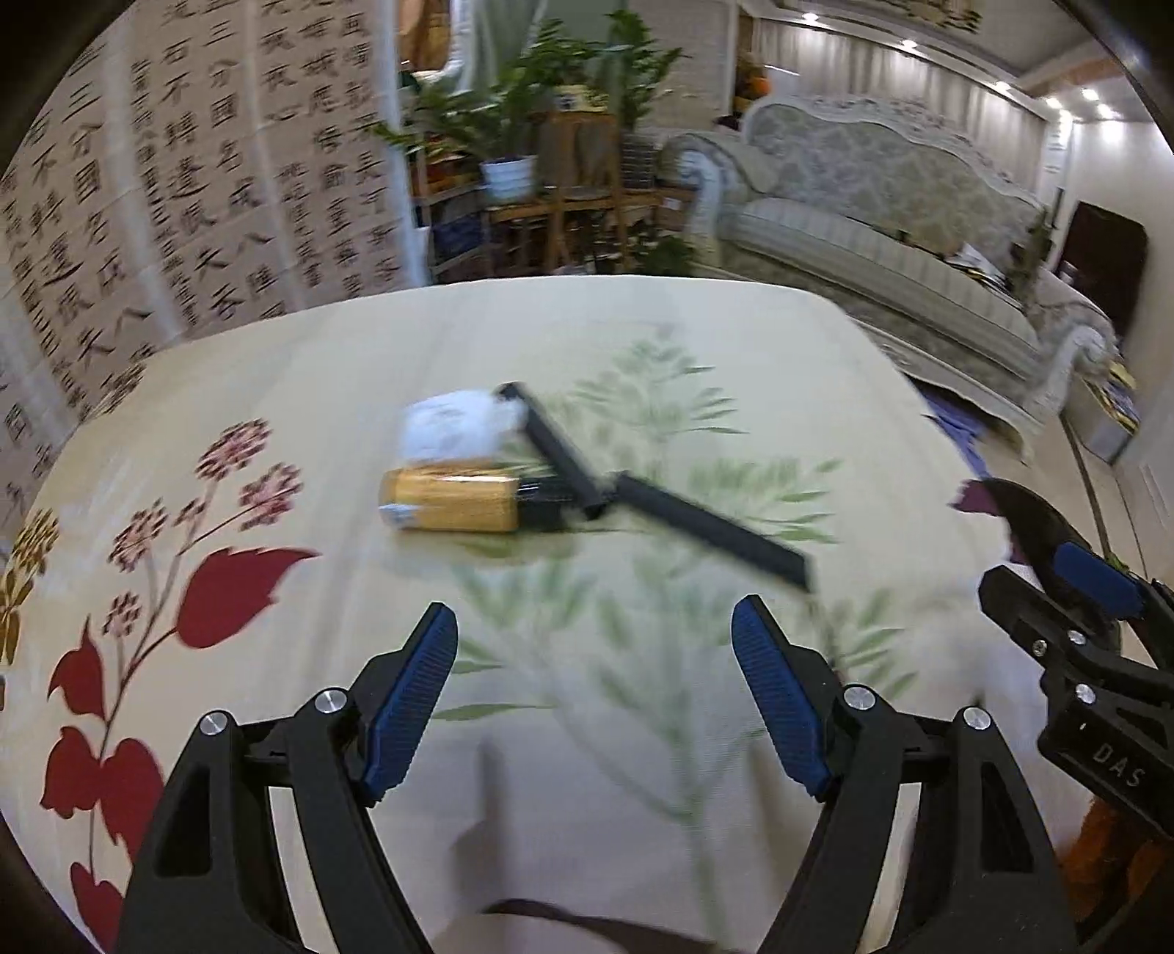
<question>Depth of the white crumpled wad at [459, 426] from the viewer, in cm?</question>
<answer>16.8 centimeters</answer>
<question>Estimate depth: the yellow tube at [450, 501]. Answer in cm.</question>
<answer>15.8 centimeters</answer>
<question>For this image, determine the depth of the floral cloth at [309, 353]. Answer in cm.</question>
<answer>27.6 centimeters</answer>
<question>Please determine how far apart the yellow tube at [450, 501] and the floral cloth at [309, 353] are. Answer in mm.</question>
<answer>226 millimeters</answer>
